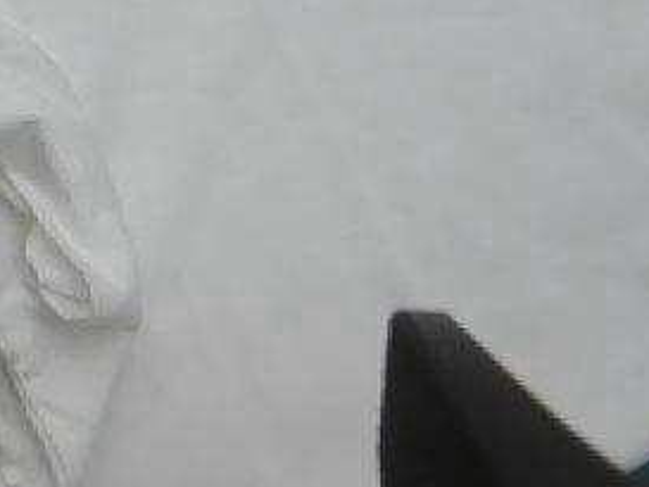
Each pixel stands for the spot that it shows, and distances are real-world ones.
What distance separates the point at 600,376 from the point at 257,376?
~0.096 meters
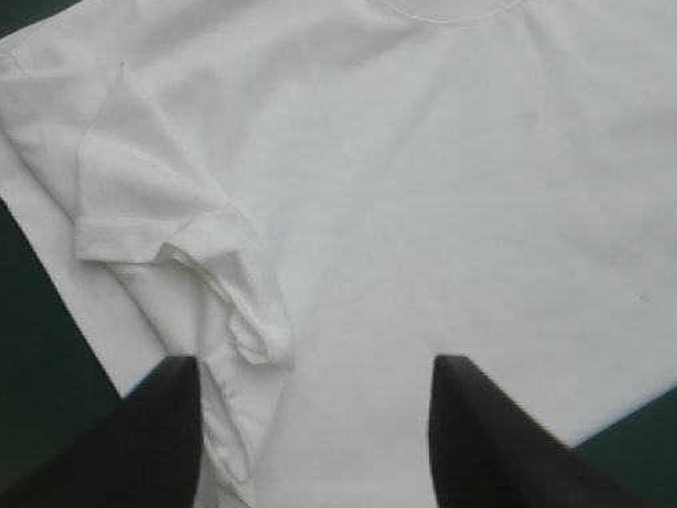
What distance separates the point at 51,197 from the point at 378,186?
~0.161 meters
